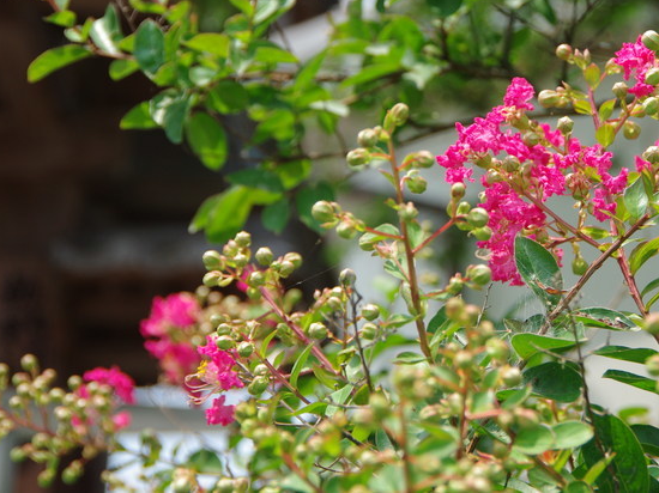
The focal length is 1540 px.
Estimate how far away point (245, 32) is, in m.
1.124
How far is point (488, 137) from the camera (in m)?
0.849
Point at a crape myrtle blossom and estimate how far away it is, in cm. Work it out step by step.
Location: (526, 174)
Opposite edges: (457, 131), (608, 219)
Size in the image = √((608 − 457)² + (219 − 131)²) = 175 px
True size ≈ 9.7 cm
Depth = focal length × true size ÷ size in the image = 1540 × 9.7 ÷ 175 = 85.4 cm
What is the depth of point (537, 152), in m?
0.855
